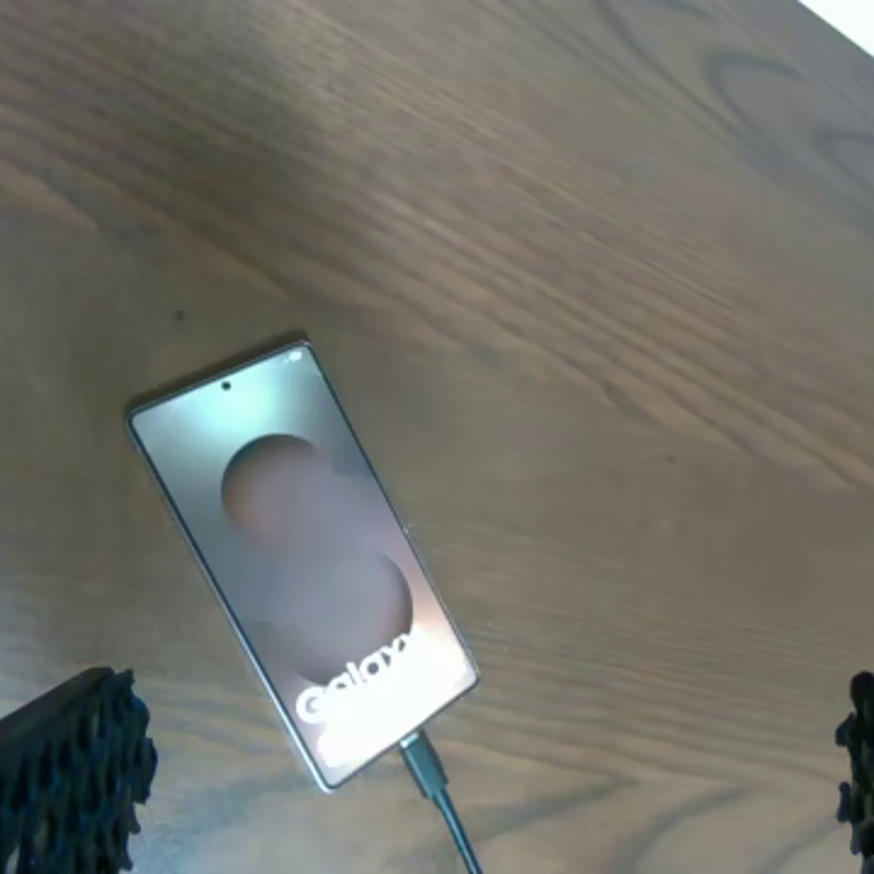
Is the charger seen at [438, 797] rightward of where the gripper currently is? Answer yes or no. No.
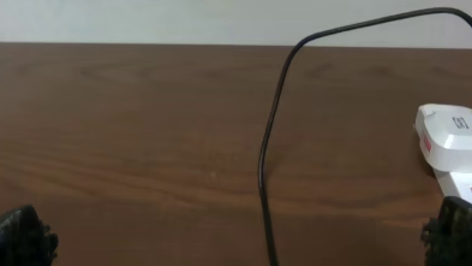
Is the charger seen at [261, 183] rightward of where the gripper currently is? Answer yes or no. Yes.
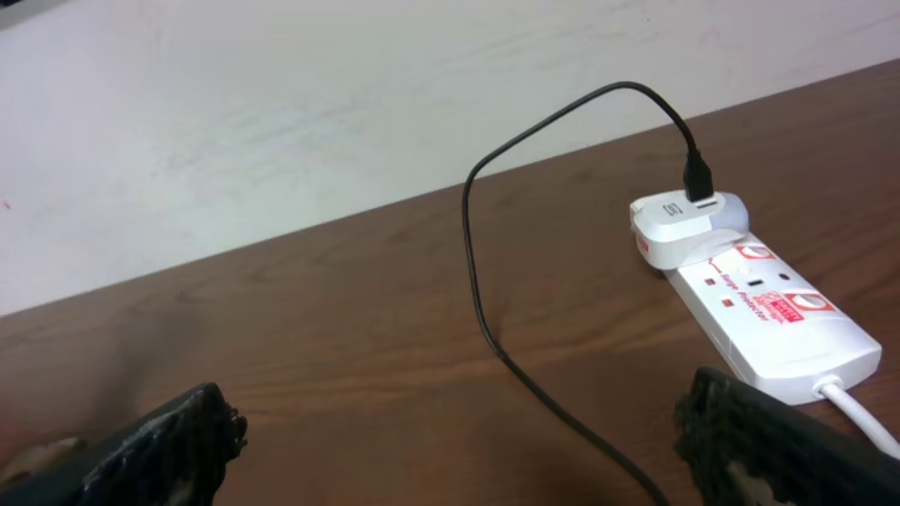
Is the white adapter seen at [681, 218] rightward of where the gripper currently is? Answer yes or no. Yes.
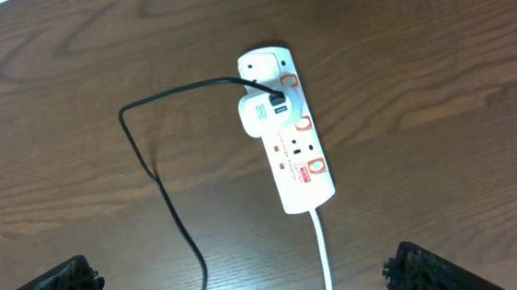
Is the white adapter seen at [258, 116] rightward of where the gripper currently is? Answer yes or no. Yes.
